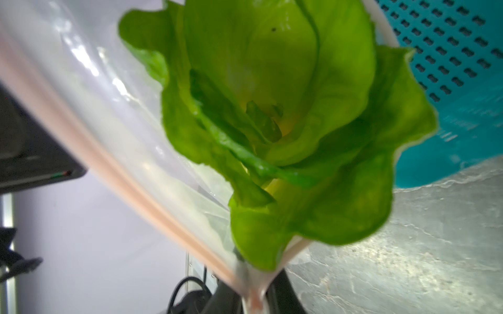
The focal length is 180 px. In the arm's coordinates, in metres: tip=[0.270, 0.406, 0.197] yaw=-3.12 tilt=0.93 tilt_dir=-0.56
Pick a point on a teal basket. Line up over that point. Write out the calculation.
Teal basket: at (453, 31)
Going straight down, the gripper lands at: (364, 196)
Error right in the picture ≈ 0.071 m
Error up in the picture ≈ 0.155 m
Picture right, in the arm's axes = (cos(yaw), sin(yaw)) = (cos(-3.12), sin(-3.12)) = (-1.000, -0.022)
Picture up, in the arm's axes = (-sin(yaw), cos(yaw)) = (0.022, -1.000)
Move = error right * picture right + error up * picture up = 0.071 * (-1.000, -0.022) + 0.155 * (0.022, -1.000) = (-0.068, -0.157) m
New position = tip + move = (0.270, 0.406) + (-0.068, -0.157) = (0.202, 0.249) m
Distance to move = sqrt((-0.068)^2 + (-0.157)^2) = 0.171 m
Lined up to begin with (within 0.02 m)? 0.171 >= 0.02, so no
